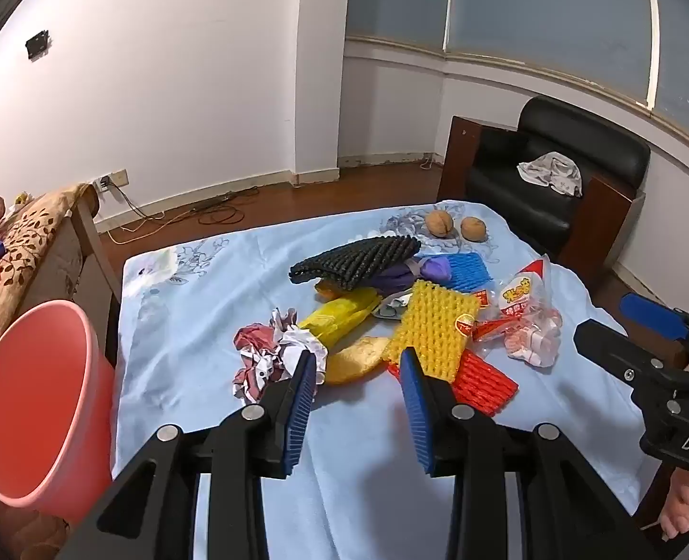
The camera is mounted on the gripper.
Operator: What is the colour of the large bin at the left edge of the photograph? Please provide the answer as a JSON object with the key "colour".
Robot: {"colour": "pink"}
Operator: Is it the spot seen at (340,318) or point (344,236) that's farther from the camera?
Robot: point (344,236)
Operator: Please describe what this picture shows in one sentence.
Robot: The picture shows black robotic grippers in front of a cloth-covered table bearing a pile of assorted items, including textured pieces of material, crumpled wrappers and two walnut-like objects, in a room with white walls and an armchair.
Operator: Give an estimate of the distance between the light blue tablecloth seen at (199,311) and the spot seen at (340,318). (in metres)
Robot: 0.14
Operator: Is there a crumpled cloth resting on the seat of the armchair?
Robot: Yes, there is.
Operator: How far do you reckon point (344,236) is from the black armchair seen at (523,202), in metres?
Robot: 0.95
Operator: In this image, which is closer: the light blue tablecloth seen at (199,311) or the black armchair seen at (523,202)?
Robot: light blue tablecloth
